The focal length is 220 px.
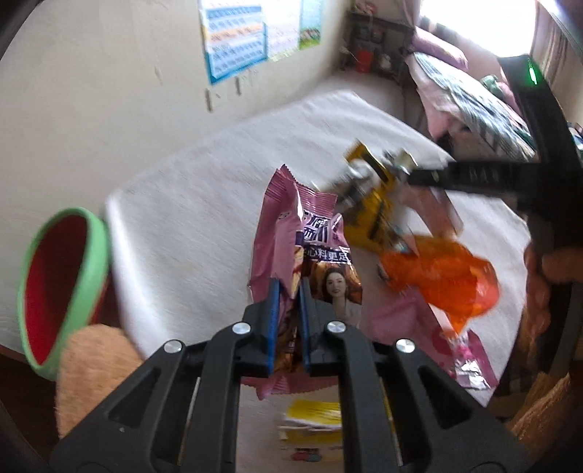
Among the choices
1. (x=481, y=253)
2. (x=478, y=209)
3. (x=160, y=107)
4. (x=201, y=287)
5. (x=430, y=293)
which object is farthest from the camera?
(x=160, y=107)

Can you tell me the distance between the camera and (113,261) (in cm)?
17.7

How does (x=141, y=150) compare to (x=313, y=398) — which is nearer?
(x=313, y=398)

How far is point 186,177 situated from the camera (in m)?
0.28

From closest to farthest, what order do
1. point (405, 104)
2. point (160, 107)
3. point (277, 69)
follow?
point (160, 107) < point (277, 69) < point (405, 104)

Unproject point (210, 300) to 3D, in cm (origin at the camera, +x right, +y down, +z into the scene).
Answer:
(-7.3, 6.5, 18.9)

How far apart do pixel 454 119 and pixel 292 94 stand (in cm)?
106.4

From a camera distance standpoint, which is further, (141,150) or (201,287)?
(141,150)

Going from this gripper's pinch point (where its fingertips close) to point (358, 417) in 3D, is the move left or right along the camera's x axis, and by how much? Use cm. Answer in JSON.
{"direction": "right", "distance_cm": 1.7}

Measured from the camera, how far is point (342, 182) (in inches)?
8.64

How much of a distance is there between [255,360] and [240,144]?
0.31 m

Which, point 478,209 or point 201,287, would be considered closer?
point 201,287

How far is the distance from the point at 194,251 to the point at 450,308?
0.23 metres

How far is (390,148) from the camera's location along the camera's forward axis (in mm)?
327

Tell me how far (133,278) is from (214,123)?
71.9 centimetres

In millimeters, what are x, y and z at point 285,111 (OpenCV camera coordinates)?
(-11, -221, 380)

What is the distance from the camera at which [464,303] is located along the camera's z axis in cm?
11.6

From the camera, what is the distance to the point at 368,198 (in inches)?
8.50

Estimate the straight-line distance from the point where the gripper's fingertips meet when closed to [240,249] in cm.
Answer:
10.3

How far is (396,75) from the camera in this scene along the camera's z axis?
181.7 cm

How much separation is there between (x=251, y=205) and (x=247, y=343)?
193 millimetres

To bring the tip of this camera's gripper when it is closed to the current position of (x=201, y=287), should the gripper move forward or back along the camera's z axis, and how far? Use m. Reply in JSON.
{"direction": "forward", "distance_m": 0.065}

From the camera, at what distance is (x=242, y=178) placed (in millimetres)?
276

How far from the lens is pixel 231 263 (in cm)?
21.1

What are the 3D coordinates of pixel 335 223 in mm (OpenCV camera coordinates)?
(28, -4, 141)

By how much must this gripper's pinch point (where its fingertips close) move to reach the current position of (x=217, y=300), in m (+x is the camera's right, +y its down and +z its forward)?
(-0.066, 0.029, 0.059)

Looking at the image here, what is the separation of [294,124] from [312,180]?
14.0cm
